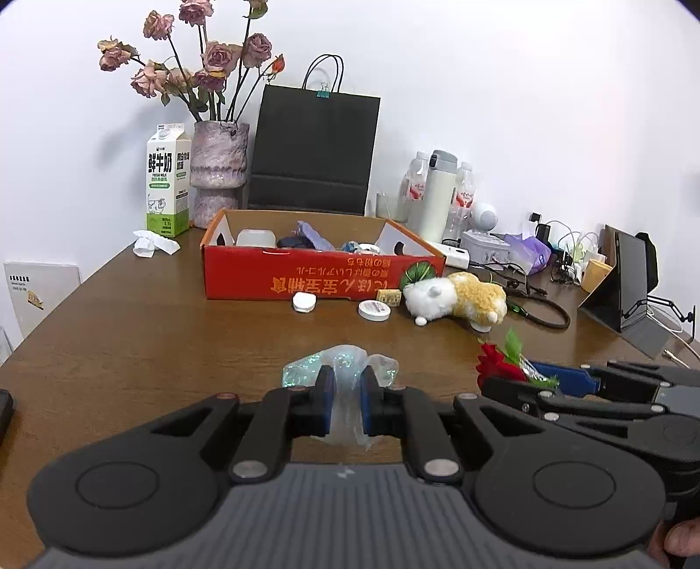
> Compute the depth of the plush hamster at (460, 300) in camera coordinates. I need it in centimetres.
40.6 centimetres
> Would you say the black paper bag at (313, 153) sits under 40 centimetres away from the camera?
No
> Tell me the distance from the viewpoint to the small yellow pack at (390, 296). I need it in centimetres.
43.5 centimetres
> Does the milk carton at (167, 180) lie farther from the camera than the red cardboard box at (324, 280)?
Yes
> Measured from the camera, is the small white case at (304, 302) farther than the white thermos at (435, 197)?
No
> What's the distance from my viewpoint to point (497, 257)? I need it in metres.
0.676 metres
